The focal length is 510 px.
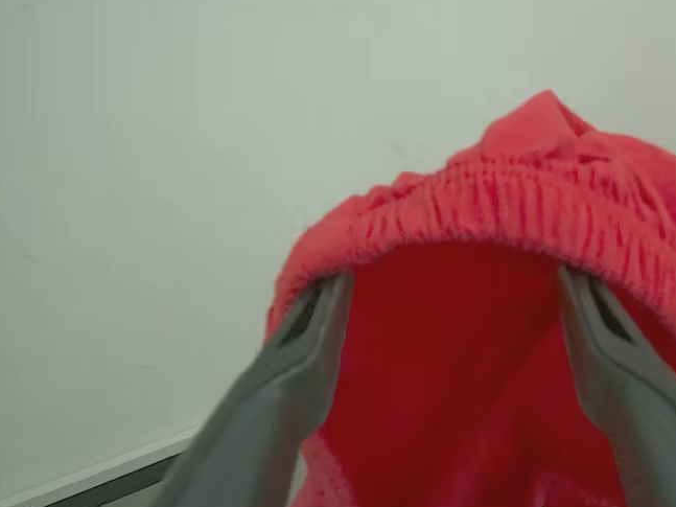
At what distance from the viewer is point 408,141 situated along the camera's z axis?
2.353ft

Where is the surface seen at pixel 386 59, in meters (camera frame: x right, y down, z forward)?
(0.061, -0.251, 0.650)

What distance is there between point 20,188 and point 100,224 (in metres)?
0.078

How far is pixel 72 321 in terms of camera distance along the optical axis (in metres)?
0.632

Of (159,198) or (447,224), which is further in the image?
(159,198)

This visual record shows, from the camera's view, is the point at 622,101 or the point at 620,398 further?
the point at 622,101

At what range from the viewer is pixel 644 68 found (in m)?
0.863

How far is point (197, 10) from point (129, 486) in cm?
61.3

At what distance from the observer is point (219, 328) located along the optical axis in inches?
28.35

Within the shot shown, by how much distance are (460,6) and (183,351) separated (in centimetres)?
58.4

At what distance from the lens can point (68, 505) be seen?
72.5 centimetres

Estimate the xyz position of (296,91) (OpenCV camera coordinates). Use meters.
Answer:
(-0.048, -0.193, 0.622)

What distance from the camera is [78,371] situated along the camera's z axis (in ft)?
2.171

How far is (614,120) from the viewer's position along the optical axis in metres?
0.888

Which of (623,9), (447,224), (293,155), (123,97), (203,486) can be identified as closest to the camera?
(203,486)

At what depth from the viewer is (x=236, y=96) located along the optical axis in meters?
0.597

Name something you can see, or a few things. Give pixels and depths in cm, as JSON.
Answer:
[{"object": "elastic waistband", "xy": [525, 191], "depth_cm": 9.4}]

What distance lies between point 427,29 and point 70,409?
0.646 metres
